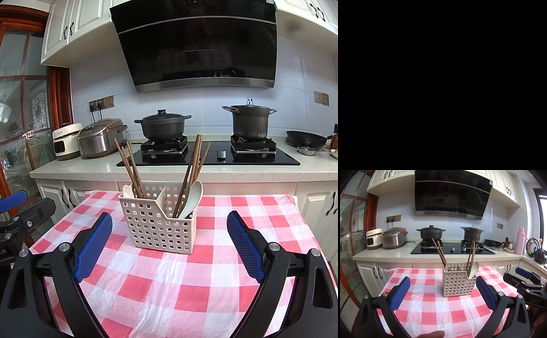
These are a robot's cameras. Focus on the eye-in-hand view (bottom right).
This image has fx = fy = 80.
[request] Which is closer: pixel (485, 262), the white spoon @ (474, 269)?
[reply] white spoon @ (474, 269)
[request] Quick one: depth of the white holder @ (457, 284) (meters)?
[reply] 0.311
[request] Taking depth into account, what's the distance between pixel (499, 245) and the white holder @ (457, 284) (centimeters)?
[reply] 99.7
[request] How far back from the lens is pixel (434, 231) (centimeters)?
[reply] 70.6
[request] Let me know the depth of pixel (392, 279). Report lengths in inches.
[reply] 16.6
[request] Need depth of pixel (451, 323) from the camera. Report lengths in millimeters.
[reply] 207
